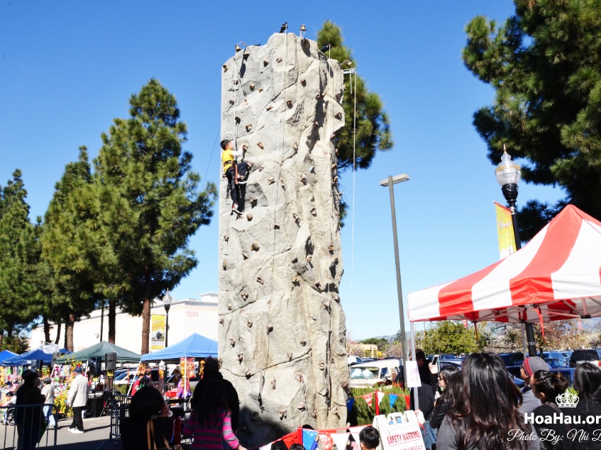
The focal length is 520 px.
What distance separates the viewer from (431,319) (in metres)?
8.27

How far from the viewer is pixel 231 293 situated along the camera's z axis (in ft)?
28.9

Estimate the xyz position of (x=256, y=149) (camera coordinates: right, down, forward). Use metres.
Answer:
(-0.77, -1.33, 9.14)

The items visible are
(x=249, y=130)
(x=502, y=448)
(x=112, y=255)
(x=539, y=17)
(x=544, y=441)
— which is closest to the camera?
(x=502, y=448)

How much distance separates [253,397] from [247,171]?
146 inches

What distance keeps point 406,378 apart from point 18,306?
118 feet

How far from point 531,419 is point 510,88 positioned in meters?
14.5

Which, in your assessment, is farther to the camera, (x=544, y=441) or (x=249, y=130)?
(x=249, y=130)

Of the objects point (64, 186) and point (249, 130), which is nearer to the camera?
point (249, 130)

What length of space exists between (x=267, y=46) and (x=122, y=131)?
642 inches

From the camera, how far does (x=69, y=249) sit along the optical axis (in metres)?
25.7

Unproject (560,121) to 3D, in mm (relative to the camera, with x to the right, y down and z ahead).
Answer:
(7231, -2879, 14622)

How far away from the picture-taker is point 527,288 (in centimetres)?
669

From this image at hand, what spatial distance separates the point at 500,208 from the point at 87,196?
72.6 ft

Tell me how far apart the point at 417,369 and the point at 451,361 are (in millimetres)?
20071

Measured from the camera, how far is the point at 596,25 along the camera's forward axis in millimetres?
12950

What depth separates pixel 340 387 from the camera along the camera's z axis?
28.5 feet

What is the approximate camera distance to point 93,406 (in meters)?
18.1

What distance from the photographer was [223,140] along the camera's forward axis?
914cm

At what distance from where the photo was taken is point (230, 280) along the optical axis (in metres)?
8.87

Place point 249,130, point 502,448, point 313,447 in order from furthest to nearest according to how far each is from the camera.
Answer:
point 249,130 > point 313,447 > point 502,448

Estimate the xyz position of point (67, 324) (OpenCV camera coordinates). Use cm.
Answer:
(-1509, 642, 3369)

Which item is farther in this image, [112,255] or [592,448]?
[112,255]
